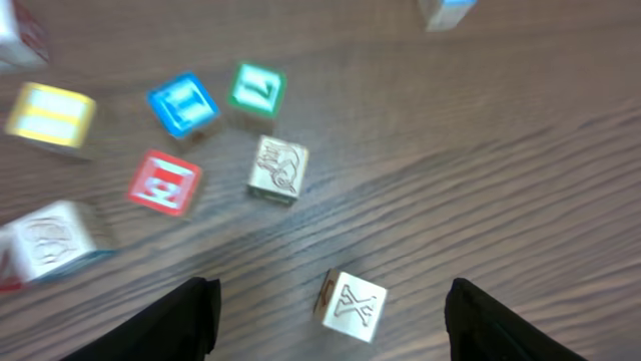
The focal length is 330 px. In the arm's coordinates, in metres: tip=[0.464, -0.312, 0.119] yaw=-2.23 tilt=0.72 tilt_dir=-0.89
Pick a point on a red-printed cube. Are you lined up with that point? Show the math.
Red-printed cube: at (163, 187)
Spot straight below the gripper: (283, 276)
Error right in the picture ≈ -0.069 m
Error up in the picture ≈ 0.048 m
Picture right, in the arm's axes = (cos(yaw), sin(yaw)) = (cos(-2.23), sin(-2.23)) = (-0.612, -0.790)
Picture up, in the arm's axes = (-sin(yaw), cos(yaw)) = (0.790, -0.612)
Move = error right × picture right + error up × picture up = -0.069 × (-0.612, -0.790) + 0.048 × (0.790, -0.612) = (0.080, 0.025) m
Target = tip + move = (0.464, -0.312) + (0.080, 0.025) = (0.544, -0.287) m
Length of the move = √(0.080² + 0.025²) = 0.084 m
Lined up (within 0.02 m)? 0.084 ≥ 0.02, so no
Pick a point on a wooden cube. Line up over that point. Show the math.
Wooden cube: at (52, 114)
Spot straight below the gripper: (283, 276)
Error right in the picture ≈ -0.129 m
Error up in the picture ≈ 0.083 m
Picture right, in the arm's axes = (cos(yaw), sin(yaw)) = (cos(-2.23), sin(-2.23)) = (-0.612, -0.790)
Picture up, in the arm's axes = (-sin(yaw), cos(yaw)) = (0.790, -0.612)
Move = error right × picture right + error up × picture up = -0.129 × (-0.612, -0.790) + 0.083 × (0.790, -0.612) = (0.145, 0.051) m
Target = tip + move = (0.464, -0.312) + (0.145, 0.051) = (0.609, -0.261) m
Length of the move = √(0.145² + 0.051²) = 0.154 m
Already lined up (within 0.02 m)? 0.154 ≥ 0.02, so no
